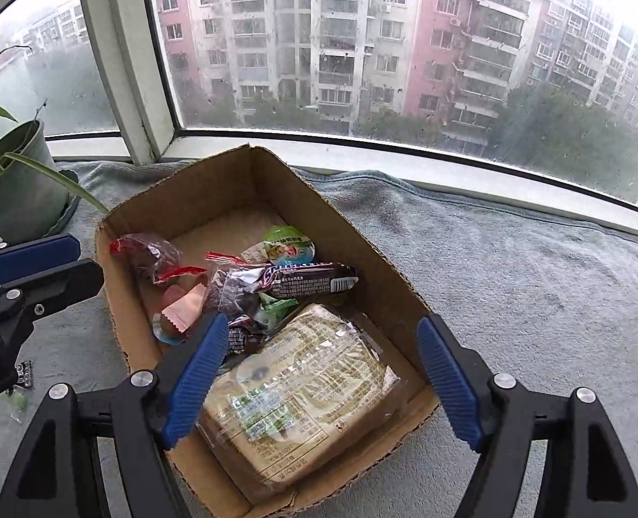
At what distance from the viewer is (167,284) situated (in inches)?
9.46

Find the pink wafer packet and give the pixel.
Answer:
(185, 308)

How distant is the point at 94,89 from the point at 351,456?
1.640ft

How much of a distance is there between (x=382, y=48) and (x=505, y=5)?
0.438 ft

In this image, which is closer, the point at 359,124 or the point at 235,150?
the point at 235,150

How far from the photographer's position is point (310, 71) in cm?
27.4

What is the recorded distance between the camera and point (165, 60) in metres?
0.269

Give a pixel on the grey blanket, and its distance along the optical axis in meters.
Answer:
(547,295), 0.248 meters

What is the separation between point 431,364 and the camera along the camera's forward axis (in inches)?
3.83

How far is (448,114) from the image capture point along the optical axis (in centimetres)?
28.5

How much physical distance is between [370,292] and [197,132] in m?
0.291

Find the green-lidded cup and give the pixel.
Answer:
[291,242]

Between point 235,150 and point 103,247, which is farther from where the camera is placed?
point 235,150

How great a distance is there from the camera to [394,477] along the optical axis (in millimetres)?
171

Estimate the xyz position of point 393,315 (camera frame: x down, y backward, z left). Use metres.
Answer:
(0.040, -0.209, -0.051)

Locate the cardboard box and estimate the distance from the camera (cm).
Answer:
[352,244], 21.9 cm

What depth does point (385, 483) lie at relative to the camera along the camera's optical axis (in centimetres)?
16.9

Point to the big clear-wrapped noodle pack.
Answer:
(304, 397)

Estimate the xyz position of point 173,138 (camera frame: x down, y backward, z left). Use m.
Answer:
(-0.151, -0.349, 0.188)

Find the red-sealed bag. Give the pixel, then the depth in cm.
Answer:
(144,255), 22.1 cm

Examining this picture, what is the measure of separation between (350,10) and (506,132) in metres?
0.213

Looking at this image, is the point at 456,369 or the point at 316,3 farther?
the point at 316,3

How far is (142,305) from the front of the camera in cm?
23.5
